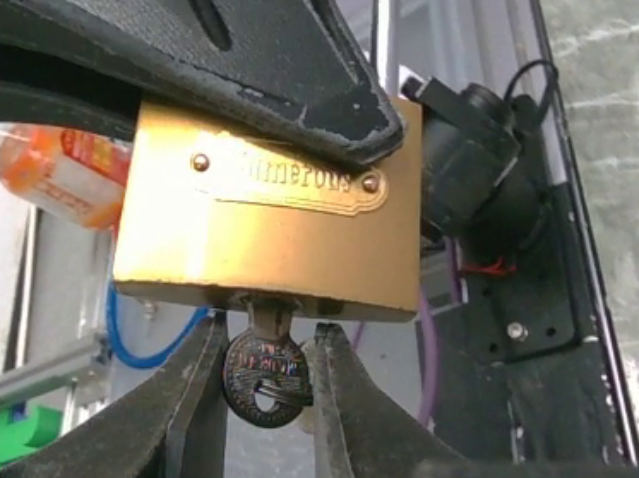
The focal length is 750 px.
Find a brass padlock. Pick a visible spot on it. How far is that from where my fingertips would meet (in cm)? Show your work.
Where the fingertips would meet: pixel (274, 333), depth ≈ 14.9 cm
Brass padlock: pixel (250, 225), depth ≈ 13.4 cm
Ahead = object depth - fingertip depth = 13.4 - 14.9 = -1.5 cm
Right of the fingertips ≈ -0.4 cm
Down from the fingertips ≈ -2.1 cm
Total distance = √(ahead² + right² + down²) = √((-1.5)² + (-0.4)² + (-2.1)²) = 2.6 cm
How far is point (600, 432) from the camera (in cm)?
42.9
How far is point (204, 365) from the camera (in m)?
0.112
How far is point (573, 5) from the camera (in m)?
0.570
